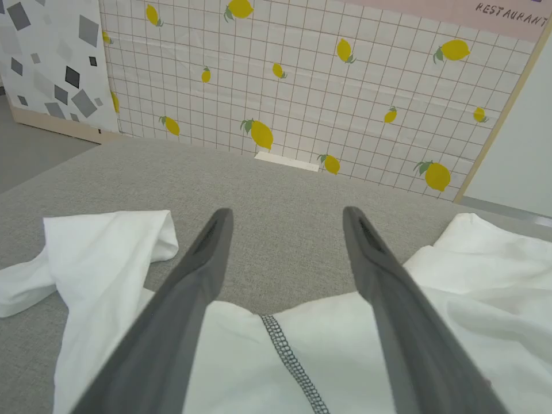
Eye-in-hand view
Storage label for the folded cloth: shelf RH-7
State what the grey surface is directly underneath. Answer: under the white cloth
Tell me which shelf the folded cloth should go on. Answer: The folded cloth should go on shelf RH-7.
Give the depth of the surface at (380, 317) relative to the camera. In cm, please. Answer: 7.3 cm
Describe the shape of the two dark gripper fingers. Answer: They are long and narrow, tapering toward rounded tips.
Please report the distance between the lens and the surface at (59, 121). In cm, please. Answer: 112.5 cm
What's the depth of the lemon-patterned grid panel at (284, 87) in this frame, in cm? Answer: 85.1 cm
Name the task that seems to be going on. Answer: handling or folding a white garment
Which is nearer in depth, the fabric at (314, 345) or the surface at (277, 300)? Answer: the fabric at (314, 345)
